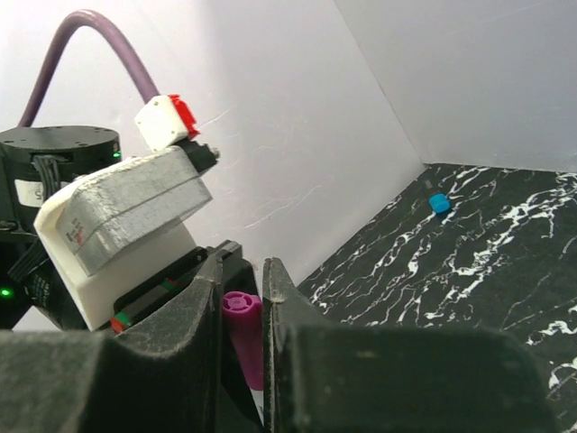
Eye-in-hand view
> Given the point at (300, 89) and the point at (76, 82), return the one closer to the camera.
The point at (76, 82)
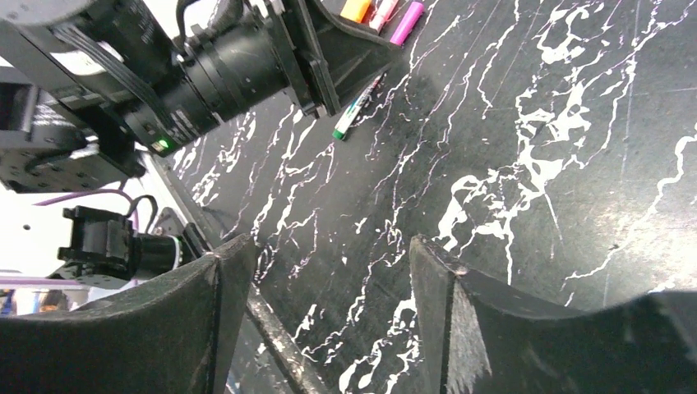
> Given the point at (469, 98) and the point at (29, 237), return the one closer to the camera.
The point at (469, 98)
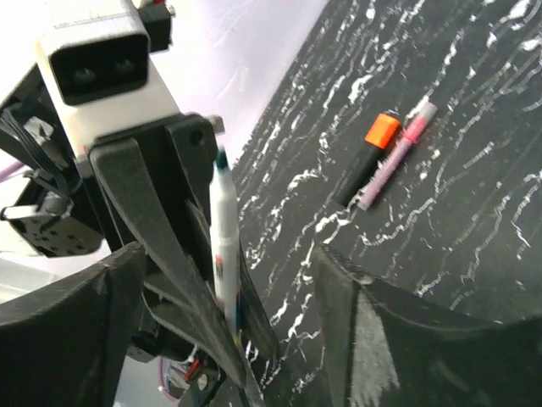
> Given the point at (2, 108) and the point at (329, 192), return the one closer to the camera.
The point at (2, 108)
